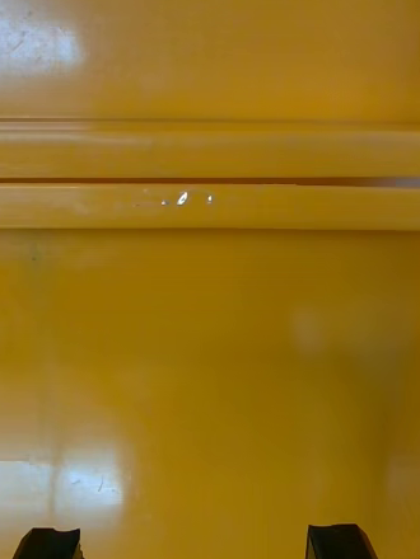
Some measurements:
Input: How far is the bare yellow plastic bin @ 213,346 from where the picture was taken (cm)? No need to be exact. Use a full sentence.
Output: The depth of the bare yellow plastic bin @ 213,346 is 26 centimetres.
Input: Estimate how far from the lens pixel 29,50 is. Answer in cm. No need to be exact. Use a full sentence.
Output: Pixel 29,50 appears at a camera distance of 21 centimetres.
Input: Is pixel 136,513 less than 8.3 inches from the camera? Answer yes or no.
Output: No.
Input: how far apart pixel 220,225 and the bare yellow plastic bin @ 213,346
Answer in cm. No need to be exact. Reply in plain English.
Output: Straight-line distance, pixel 220,225 to the bare yellow plastic bin @ 213,346: 10 centimetres.
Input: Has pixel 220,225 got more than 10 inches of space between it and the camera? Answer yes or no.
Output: No.
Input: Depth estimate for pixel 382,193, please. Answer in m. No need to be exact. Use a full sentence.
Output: Pixel 382,193 sits 0.17 metres from the camera.
